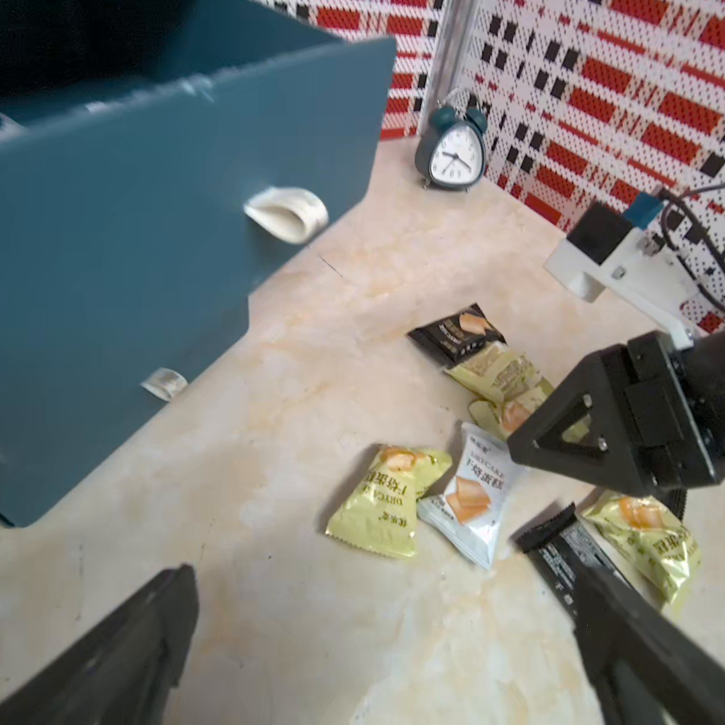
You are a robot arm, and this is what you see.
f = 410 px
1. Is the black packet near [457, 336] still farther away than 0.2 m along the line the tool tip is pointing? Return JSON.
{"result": true}
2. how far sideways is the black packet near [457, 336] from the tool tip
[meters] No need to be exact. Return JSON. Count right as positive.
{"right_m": 0.07}
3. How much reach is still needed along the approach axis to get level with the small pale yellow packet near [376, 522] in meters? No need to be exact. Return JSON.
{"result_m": 0.11}
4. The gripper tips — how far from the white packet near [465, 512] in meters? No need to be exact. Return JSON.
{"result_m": 0.18}
